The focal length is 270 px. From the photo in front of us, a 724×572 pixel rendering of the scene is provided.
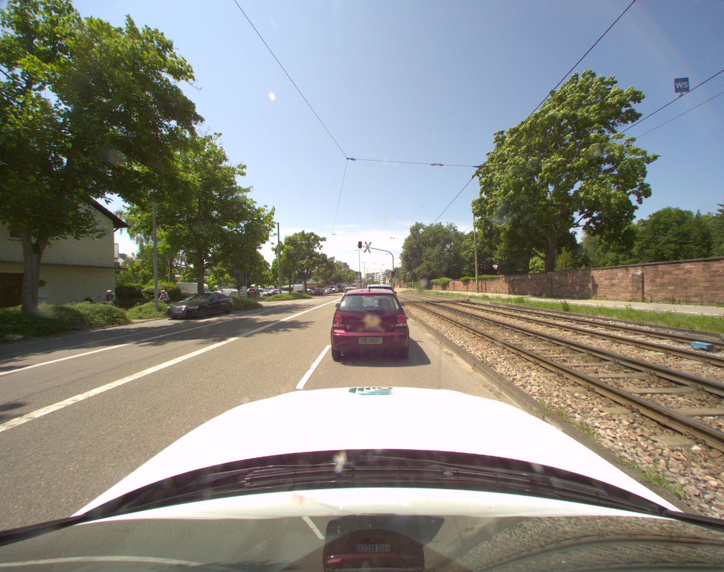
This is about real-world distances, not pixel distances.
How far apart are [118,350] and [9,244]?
15804mm

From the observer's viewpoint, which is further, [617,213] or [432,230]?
[432,230]

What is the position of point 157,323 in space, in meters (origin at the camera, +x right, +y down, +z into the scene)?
(-10.46, 1.93, 13.54)

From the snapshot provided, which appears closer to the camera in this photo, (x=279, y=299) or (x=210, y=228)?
(x=210, y=228)

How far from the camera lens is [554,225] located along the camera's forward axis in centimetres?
2246

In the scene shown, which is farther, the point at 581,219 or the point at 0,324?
the point at 581,219

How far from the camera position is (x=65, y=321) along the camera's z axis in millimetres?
10781

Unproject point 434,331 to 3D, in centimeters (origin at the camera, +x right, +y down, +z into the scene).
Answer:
(207, 145, 838)

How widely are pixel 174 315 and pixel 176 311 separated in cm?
27

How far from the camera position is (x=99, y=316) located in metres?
12.1

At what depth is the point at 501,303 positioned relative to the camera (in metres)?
18.1

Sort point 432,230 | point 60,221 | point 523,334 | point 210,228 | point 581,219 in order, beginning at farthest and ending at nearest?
point 432,230 > point 581,219 > point 210,228 > point 60,221 > point 523,334

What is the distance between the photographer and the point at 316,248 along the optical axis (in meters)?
52.7

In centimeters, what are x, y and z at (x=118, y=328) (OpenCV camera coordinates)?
(-1110, 192, 1207)

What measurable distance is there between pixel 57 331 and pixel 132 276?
18.7 meters

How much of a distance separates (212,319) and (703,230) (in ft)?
277

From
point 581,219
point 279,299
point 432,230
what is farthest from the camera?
point 432,230

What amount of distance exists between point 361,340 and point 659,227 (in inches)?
3361

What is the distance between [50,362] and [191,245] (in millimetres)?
15446

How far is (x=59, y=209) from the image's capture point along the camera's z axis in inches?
388

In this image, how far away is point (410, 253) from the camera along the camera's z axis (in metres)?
73.0

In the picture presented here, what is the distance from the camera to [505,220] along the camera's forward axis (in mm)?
21501

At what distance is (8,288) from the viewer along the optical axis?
14.9 metres
